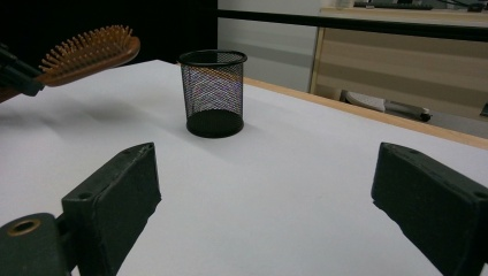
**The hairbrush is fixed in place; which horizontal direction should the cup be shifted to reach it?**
left

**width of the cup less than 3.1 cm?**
no

